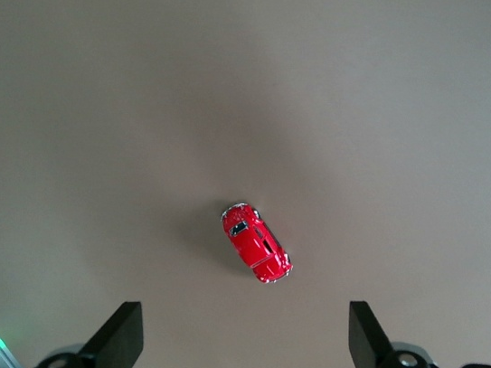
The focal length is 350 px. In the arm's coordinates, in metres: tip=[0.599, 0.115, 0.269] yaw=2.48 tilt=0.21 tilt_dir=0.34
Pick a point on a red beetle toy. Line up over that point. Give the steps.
Red beetle toy: at (257, 244)
Where the gripper would land: (285, 167)
Gap right in the picture ≈ -0.033 m
Gap up in the picture ≈ -0.086 m
Picture right, in the arm's axes = (cos(yaw), sin(yaw)) = (cos(2.48), sin(2.48)) = (-0.789, 0.614)
Picture up, in the arm's axes = (-sin(yaw), cos(yaw)) = (-0.614, -0.789)
Move = gap right · picture right + gap up · picture up = -0.033 · (-0.789, 0.614) + (-0.086) · (-0.614, -0.789) = (0.079, 0.048) m
Target = tip + move = (0.599, 0.115) + (0.079, 0.048) = (0.678, 0.163) m
Distance to move = √(0.079² + 0.048²) = 0.092 m
Lined up to begin with (within 0.02 m)? 0.092 ≥ 0.02, so no
